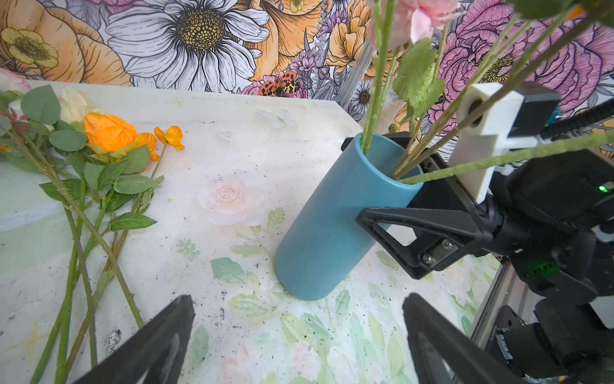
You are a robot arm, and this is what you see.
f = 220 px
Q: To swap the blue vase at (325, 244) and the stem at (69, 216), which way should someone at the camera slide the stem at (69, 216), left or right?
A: Right.
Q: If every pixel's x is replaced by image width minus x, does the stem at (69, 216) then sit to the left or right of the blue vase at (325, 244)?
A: Right.
